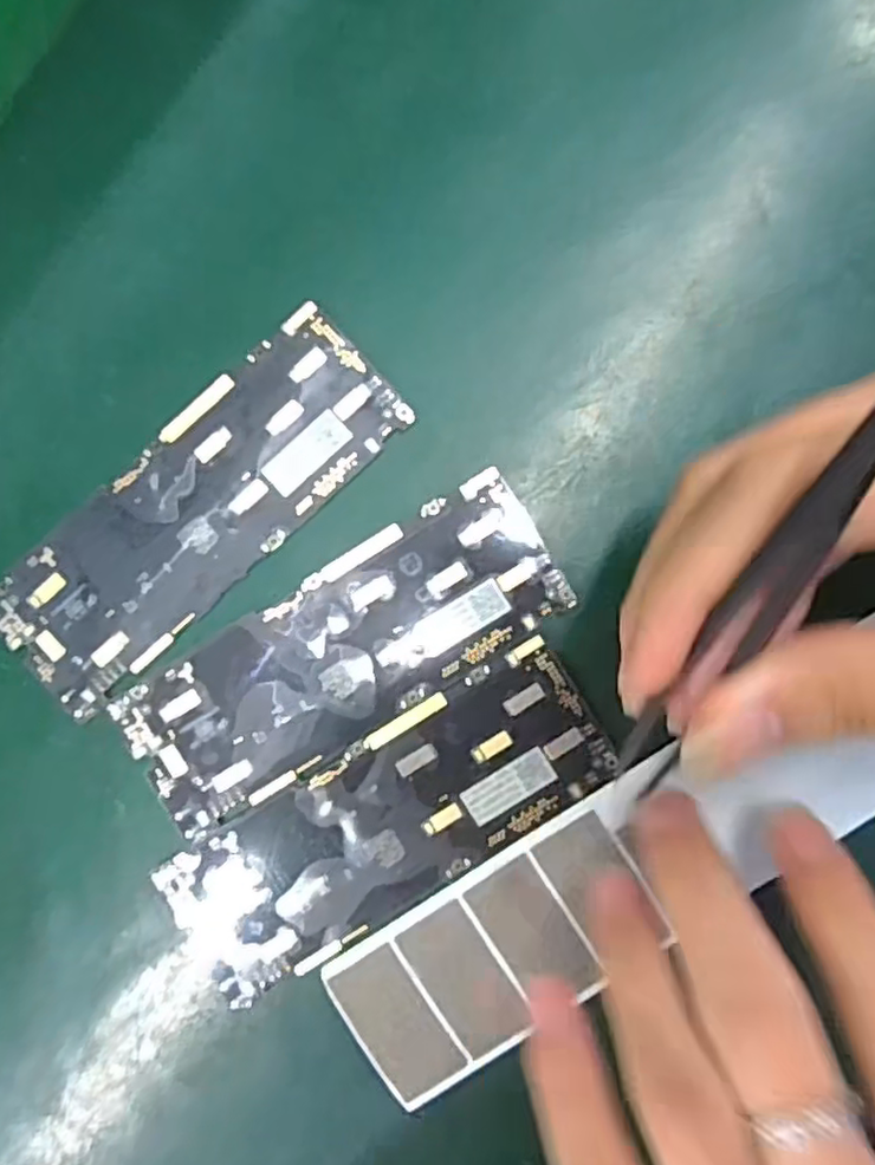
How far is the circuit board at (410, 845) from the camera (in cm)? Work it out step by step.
Edges: (184, 934), (574, 685)
Physical size ≈ 12.5 cm
Size in pixels = √((574 − 184)² + (934 − 685)²) = 463 px
Focal length ≈ 780 px
Distance from the camera = focal length × physical size / size in pixels = 780 × 12.5 / 463 = 21.1 cm
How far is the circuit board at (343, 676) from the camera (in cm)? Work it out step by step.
Edges: (152, 784), (541, 537)
Physical size ≈ 12.5 cm
Size in pixels = √((541 − 152)² + (784 − 537)²) = 461 px
Distance from the camera = focal length × physical size / size in pixels = 780 × 12.5 / 461 = 21.1 cm
